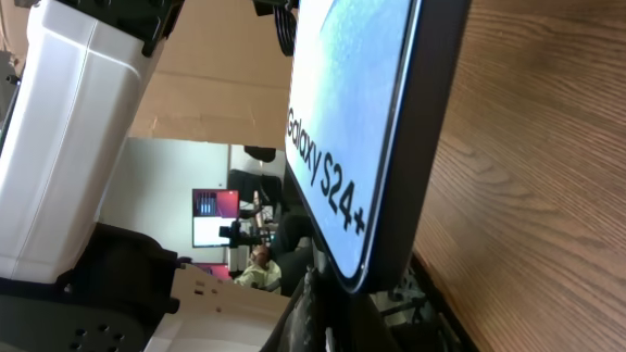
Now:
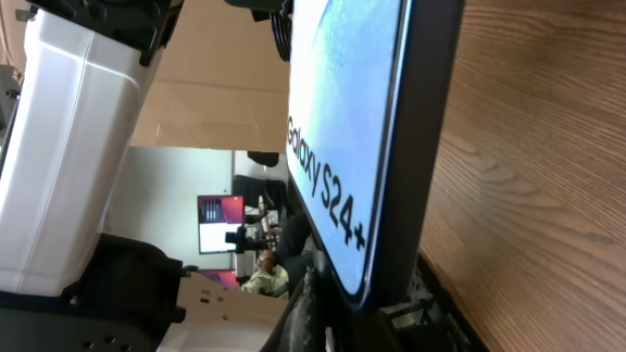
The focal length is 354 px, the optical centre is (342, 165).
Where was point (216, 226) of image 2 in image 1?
[211, 220]
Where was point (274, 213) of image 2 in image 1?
[269, 209]
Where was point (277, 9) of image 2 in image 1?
[282, 2]
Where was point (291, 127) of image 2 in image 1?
[292, 119]
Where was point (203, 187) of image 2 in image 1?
[199, 180]
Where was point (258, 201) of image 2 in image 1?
[253, 196]
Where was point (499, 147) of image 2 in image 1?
[496, 149]
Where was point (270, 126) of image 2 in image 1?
[268, 122]
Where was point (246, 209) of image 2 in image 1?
[241, 203]
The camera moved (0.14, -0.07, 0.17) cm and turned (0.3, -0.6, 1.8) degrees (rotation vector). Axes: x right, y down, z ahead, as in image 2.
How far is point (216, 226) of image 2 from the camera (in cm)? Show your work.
Same point in image 1: (211, 220)
Lens distortion: small
With the camera's turn undone = (211, 220) rotated by (-0.3, 0.6, -1.8) degrees = (217, 226)
Shift in x = 217 - 216 = 1 px, too small to triangulate
Depth by eye ≈ 359.7 cm
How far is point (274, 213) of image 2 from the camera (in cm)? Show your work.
Same point in image 1: (269, 209)
Lens distortion: small
With the camera's turn undone = (269, 209) rotated by (-0.3, 0.6, -1.8) degrees = (274, 213)
Shift in x = 274 - 274 = 0 px, too small to triangulate
Depth by eye ≈ 360.5 cm
